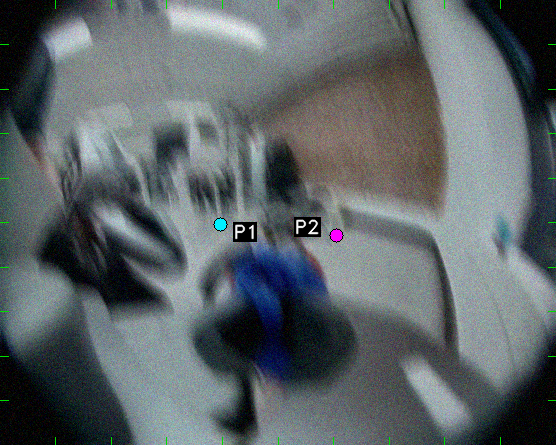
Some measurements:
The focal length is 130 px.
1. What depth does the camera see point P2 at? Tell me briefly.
1.30 meters, roughly.
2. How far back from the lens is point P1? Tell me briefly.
I'd estimate 1.64 meters.
